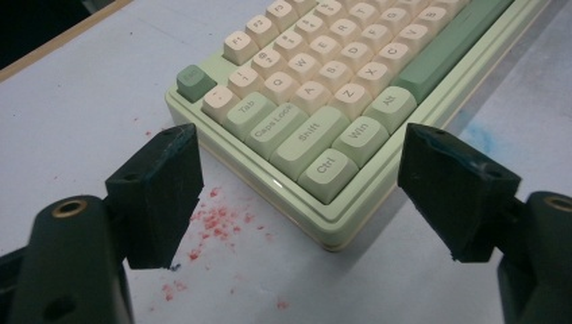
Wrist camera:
Q: Pixel (158, 72) vs pixel (510, 200): how much deeper into the scene is the first? In metres, please.
A: roughly 0.184 m
Q: Distance of pixel (166, 149) from the lens? In metres, please.
A: roughly 0.088 m
Q: Is it pixel (522, 273) or pixel (65, 149) that's closer to the camera?
A: pixel (522, 273)
Q: Looking at this photo, is pixel (108, 297) or pixel (497, 54) farther from where the picture was taken?
A: pixel (497, 54)
Q: Kindly provide the distance between pixel (510, 200) and pixel (65, 149). In metres, please.
A: roughly 0.273 m
Q: If I drew a straight line from pixel (522, 273) to pixel (108, 297), how long would it be? In metres, please.
A: roughly 0.084 m
